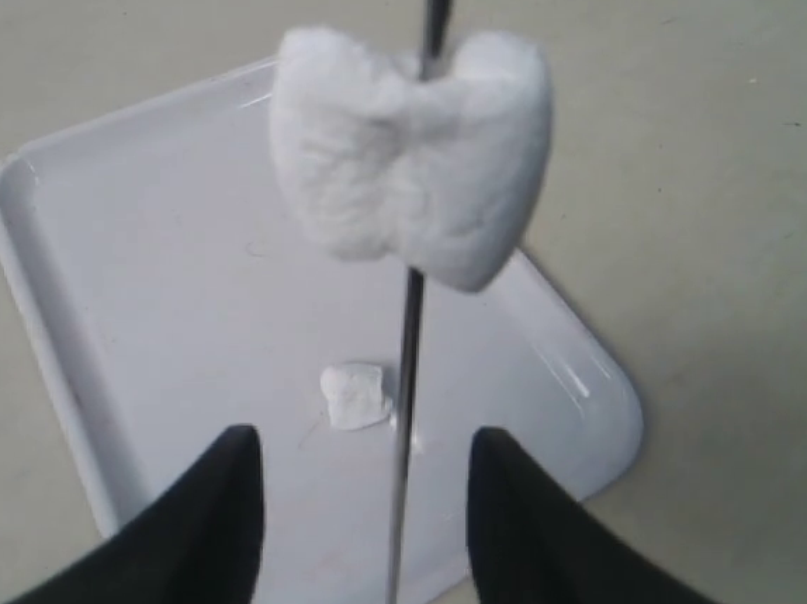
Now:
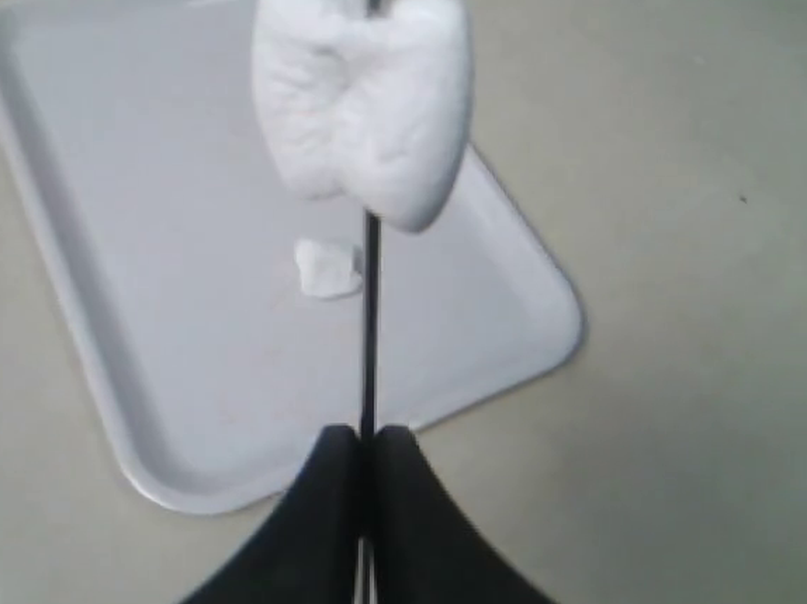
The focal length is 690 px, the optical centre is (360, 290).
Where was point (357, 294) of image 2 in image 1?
[389, 420]
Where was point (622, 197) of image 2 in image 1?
[676, 260]
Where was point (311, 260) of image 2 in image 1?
[339, 389]
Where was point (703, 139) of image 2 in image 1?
[764, 175]
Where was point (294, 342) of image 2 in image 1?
[329, 483]
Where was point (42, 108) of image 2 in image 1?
[60, 259]
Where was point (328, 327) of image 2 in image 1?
[363, 462]
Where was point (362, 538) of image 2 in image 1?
on the gripper
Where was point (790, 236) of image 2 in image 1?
out of view
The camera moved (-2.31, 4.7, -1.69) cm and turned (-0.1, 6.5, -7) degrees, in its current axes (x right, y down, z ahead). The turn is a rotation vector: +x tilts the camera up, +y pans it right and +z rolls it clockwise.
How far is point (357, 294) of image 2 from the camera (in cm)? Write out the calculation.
In image 1: (389, 420)
Lens distortion: small
Corrected for the turn = (389, 420) rotated by (0.1, -6.5, 7) degrees = (295, 417)
Shift in y = 417 - 294 = 123 px
Pixels from centre = 417 - 290 = 127 px
Depth = (focal length × move down - pixels from centre × move ahead) / shift = (690 × 4.7 - 127 × (-1.69)) / 123 = (3243 - (-214.63)) / 123 = 3457.63 / 123 = 28.1 cm
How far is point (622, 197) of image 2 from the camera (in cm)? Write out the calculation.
In image 1: (676, 260)
Lens distortion: small
Corrected for the turn = (676, 260) rotated by (0.1, -6.5, 7) degrees = (587, 293)
Shift in y = 293 - 197 = 96 px
Pixels from centre = 293 - 290 = 3 px
Depth = (focal length × move down - pixels from centre × move ahead) / shift = (690 × 4.7 - 3 × (-1.69)) / 96 = (3243 - (-5.07)) / 96 = 3248.07 / 96 = 33.8 cm
